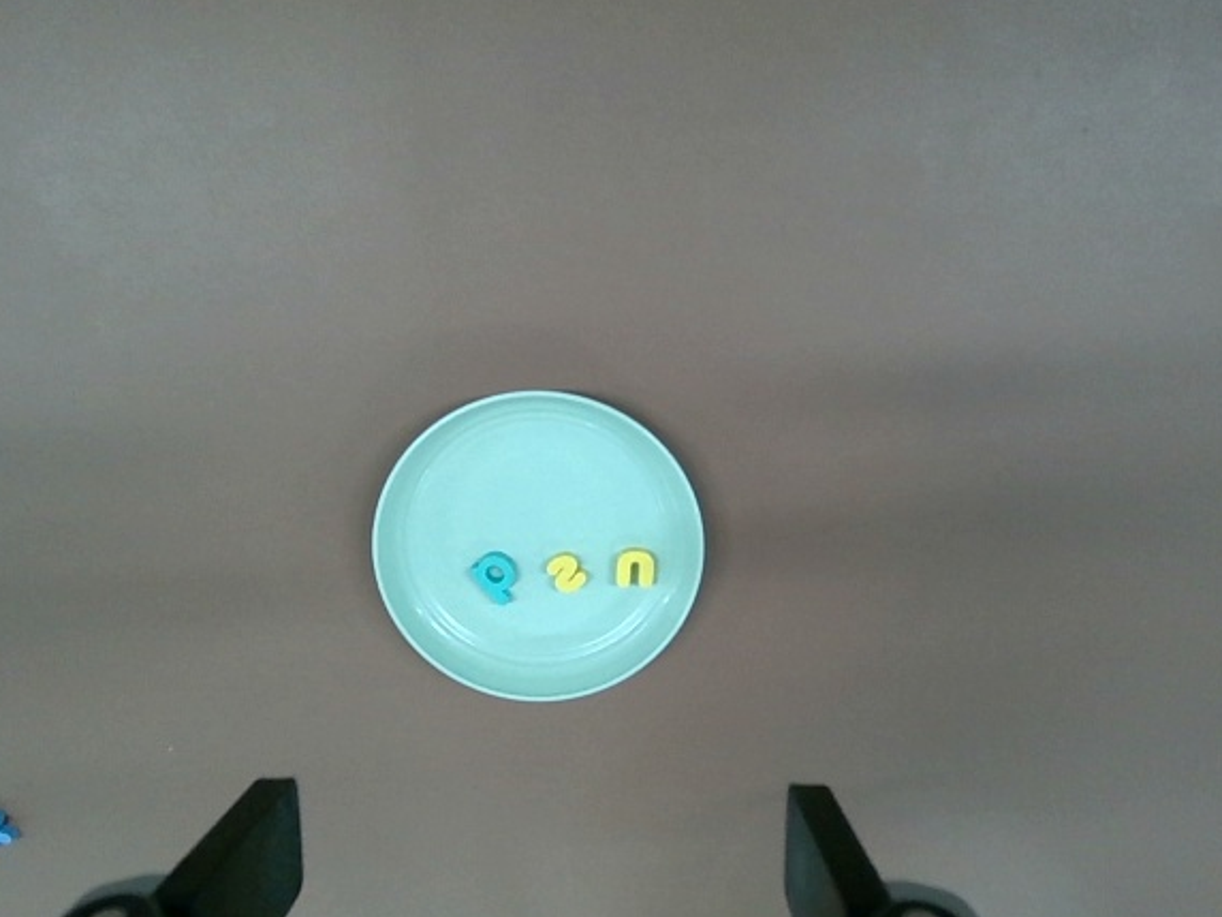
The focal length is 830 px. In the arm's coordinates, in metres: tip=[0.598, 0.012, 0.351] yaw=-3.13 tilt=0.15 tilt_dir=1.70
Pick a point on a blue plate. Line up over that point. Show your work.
Blue plate: at (541, 535)
Going straight down, the gripper lands at: (570, 448)
Offset right in the picture ≈ -0.020 m
Offset up in the picture ≈ -0.055 m
Picture right, in the arm's axes = (cos(yaw), sin(yaw)) = (cos(-3.13), sin(-3.13)) = (-1.000, -0.012)
Picture up, in the arm's axes = (-sin(yaw), cos(yaw)) = (0.012, -1.000)
Move = offset right · picture right + offset up · picture up = -0.020 · (-1.000, -0.012) + (-0.055) · (0.012, -1.000) = (0.019, 0.055) m
Goal = tip + move = (0.598, 0.012) + (0.019, 0.055) = (0.617, 0.067) m
Length of the move = √(0.019² + 0.055²) = 0.058 m
Lined up before moving (within 0.02 m)? 0.058 ≥ 0.02, so no
